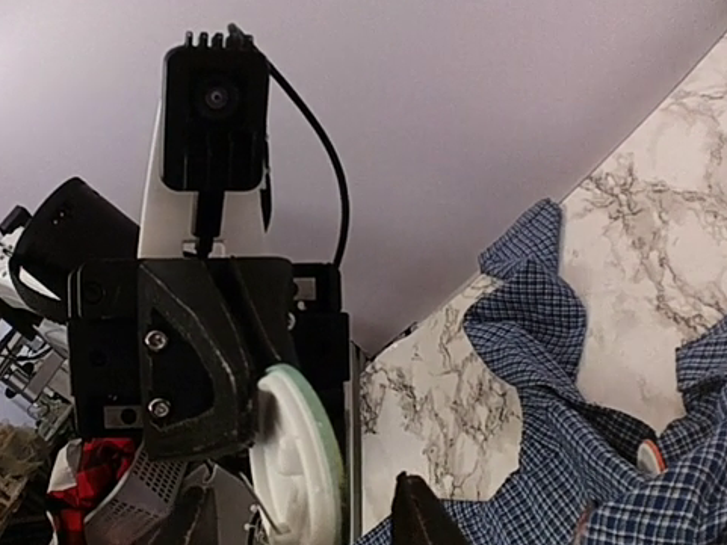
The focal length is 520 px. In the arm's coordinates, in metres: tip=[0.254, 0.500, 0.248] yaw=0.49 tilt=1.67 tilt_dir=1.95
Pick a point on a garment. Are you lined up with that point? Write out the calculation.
Garment: at (692, 535)
Spot straight below the gripper: (298, 507)
Gap right in the picture ≈ 0.056 m
Gap up in the picture ≈ 0.002 m
Picture right, in the arm's axes = (cos(yaw), sin(yaw)) = (cos(0.49), sin(0.49)) = (0.882, 0.471)
Picture up, in the arm's axes = (-sin(yaw), cos(yaw)) = (-0.471, 0.882)
Move = gap right * picture right + gap up * picture up = 0.056 * (0.882, 0.471) + 0.002 * (-0.471, 0.882) = (0.048, 0.028) m
Goal = tip + move = (0.254, 0.500) + (0.048, 0.028) = (0.302, 0.528) m
Distance to move = sqrt(0.048^2 + 0.028^2) = 0.056 m
Lined up (within 0.02 m)? 0.056 >= 0.02, so no
